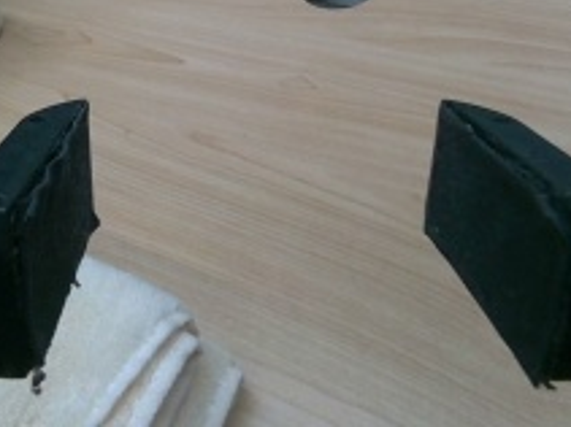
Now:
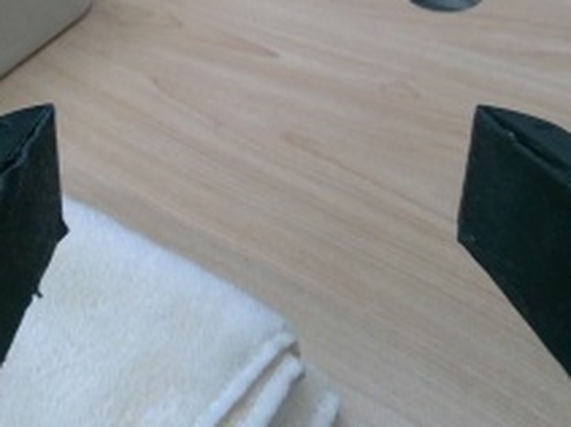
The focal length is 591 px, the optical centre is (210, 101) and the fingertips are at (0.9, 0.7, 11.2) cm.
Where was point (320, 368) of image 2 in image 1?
[225, 348]
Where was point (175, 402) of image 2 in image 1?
[75, 390]
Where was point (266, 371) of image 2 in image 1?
[161, 350]
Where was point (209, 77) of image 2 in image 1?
[119, 87]
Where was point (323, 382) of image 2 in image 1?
[225, 359]
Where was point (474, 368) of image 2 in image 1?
[369, 330]
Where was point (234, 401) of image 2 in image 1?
[129, 381]
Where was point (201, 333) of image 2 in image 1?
[98, 322]
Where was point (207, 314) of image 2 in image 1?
[104, 304]
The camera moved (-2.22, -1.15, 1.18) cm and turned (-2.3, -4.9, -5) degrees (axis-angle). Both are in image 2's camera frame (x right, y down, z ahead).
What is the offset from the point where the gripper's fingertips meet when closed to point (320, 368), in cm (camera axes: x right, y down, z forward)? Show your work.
Same point in image 1: (225, 348)
Lens distortion: small
With the camera's turn undone = (225, 348) rotated by (2.3, 4.9, 5) degrees = (255, 324)
Shift in x = 255 - 320 = -65 px
Pixels from centre = 255 - 210 = 45 px
Depth = (focal length * move right - pixels from centre * move ahead) / shift = (591 * (-2.22) - 45 * 1.18) / (-65) = (-1312.02 - 53.1) / (-65) = -1365.12 / (-65) = 21.0 cm
Right of the camera = (x - centre x) * depth / focal length = (320 - 210) * 21.0 / 591 = 3.9 cm
Down from the camera = (y - centre y) * depth / focal length = (368 - 101) * 21.0 / 591 = 9.5 cm
From the fingertips = (right, down, depth) - fingertips = (3.9, 9.5, 21.0) - (0.9, 0.7, 11.2) = (3.0, 8.8, 9.8) cm
Between the fingers? no
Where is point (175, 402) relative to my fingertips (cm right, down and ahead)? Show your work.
Same point in image 1: (75, 390)
Lens distortion: small
With the camera's turn undone = (75, 390) rotated by (2.3, 4.9, 5) degrees = (107, 346)
Shift in x = 107 - 175 = -68 px
Pixels from centre = 107 - 210 = -103 px
Depth = (focal length * move right - pixels from centre * move ahead) / shift = (591 * (-2.22) - (-103) * 1.18) / (-68) = (-1312.02 - (-121.54)) / (-68) = -1190.48 / (-68) = 17.5 cm
Right of the camera = (x - centre x) * depth / focal length = (175 - 210) * 17.5 / 591 = -1.0 cm
Down from the camera = (y - centre y) * depth / focal length = (402 - 101) * 17.5 / 591 = 8.9 cm
From the fingertips = (right, down, depth) - fingertips = (-1.0, 8.9, 17.5) - (0.9, 0.7, 11.2) = (-1.9, 8.2, 6.3) cm
Between the fingers? no
